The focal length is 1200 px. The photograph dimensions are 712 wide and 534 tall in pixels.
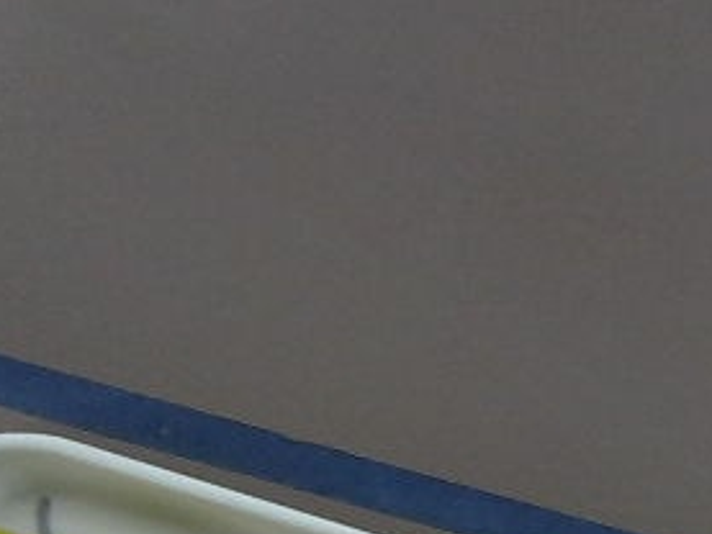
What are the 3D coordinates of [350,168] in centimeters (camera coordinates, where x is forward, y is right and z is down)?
(25.9, -0.1, -2.1)

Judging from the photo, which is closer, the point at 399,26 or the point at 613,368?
the point at 613,368

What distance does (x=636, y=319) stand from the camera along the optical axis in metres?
0.248

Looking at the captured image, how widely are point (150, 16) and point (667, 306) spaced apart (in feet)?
0.412

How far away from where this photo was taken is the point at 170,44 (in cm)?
26.7

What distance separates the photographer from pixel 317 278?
25.3cm

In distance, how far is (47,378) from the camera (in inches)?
9.81

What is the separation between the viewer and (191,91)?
0.265 meters

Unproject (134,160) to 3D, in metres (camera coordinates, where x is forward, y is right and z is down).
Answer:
(0.261, -0.045, -0.021)

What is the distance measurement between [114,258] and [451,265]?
0.225 feet

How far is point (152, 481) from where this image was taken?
0.235 m

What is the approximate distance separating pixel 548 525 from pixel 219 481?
2.63 inches

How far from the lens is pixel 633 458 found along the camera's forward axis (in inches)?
9.46

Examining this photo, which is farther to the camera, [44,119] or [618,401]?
[44,119]

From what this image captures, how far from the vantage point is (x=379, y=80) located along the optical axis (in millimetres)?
264

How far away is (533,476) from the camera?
0.787ft

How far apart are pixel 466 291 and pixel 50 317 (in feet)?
0.277

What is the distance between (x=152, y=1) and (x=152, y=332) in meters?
0.072

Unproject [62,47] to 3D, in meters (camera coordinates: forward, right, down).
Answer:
(0.268, -0.060, -0.045)

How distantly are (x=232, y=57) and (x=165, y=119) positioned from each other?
0.064ft

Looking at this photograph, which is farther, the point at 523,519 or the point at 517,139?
the point at 517,139
